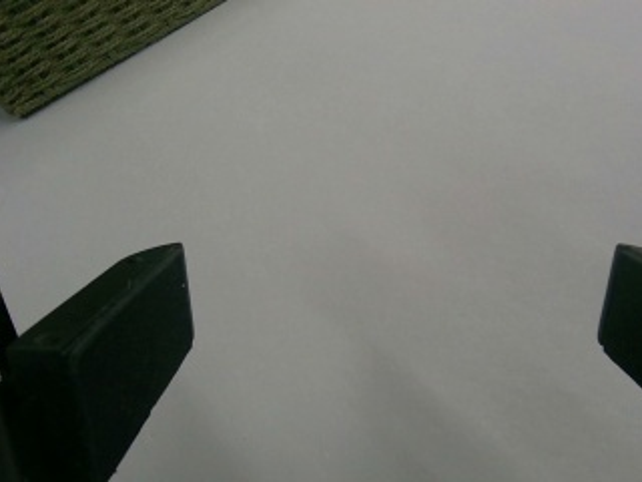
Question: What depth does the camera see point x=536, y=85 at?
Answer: 257 millimeters or so.

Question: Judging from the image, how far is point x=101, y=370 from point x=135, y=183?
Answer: About 245 millimeters apart.

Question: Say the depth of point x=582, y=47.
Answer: Depth: 265 millimeters.

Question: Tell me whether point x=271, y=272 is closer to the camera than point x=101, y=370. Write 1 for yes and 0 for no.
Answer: 0

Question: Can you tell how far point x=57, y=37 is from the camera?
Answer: Approximately 334 millimeters.

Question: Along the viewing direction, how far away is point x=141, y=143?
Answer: Depth: 307 millimeters.

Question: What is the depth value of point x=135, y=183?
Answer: I'd estimate 287 millimeters.

